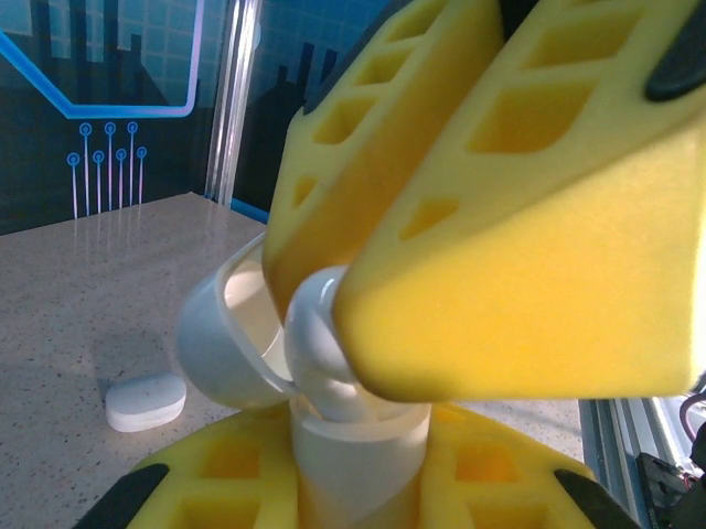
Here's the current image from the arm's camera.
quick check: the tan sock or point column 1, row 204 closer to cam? This photo doesn't show any tan sock.
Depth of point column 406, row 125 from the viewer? I'd say 6.3cm.
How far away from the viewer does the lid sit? Looks like 5.2cm.
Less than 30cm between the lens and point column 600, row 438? no
